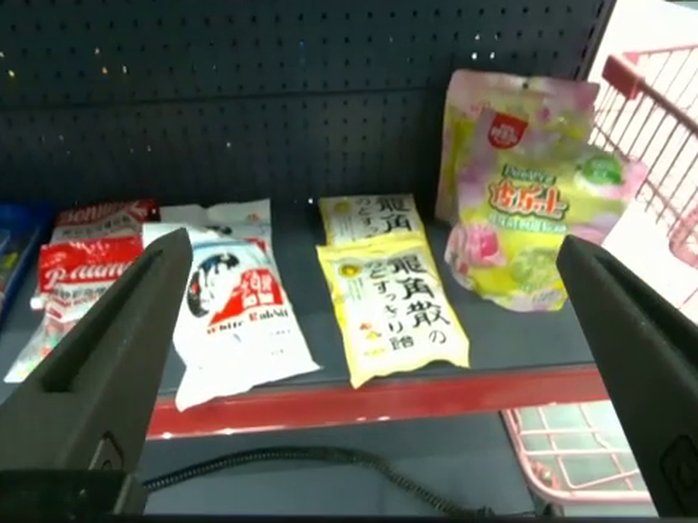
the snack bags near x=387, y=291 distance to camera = 48.4 cm.
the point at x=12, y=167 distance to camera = 52.8 cm.
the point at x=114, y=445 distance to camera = 8.2 cm.
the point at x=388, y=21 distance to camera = 46.7 cm.
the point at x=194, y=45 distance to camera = 46.2 cm.
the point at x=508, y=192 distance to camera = 44.8 cm.
